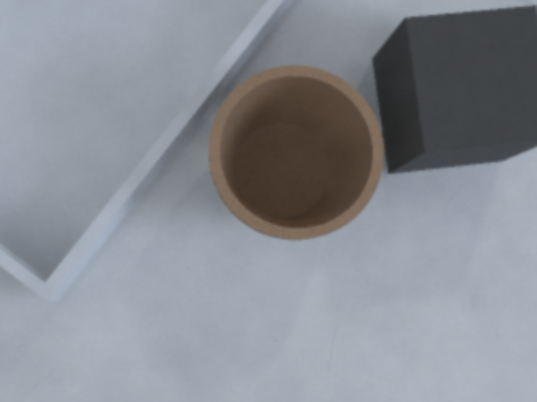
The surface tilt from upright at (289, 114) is 18 deg.
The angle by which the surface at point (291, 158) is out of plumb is 90 deg.
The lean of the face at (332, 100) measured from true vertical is 7 deg.
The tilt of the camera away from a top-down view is 9 deg.
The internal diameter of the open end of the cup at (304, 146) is 2.1 in.
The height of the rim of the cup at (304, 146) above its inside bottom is 1.5 in.
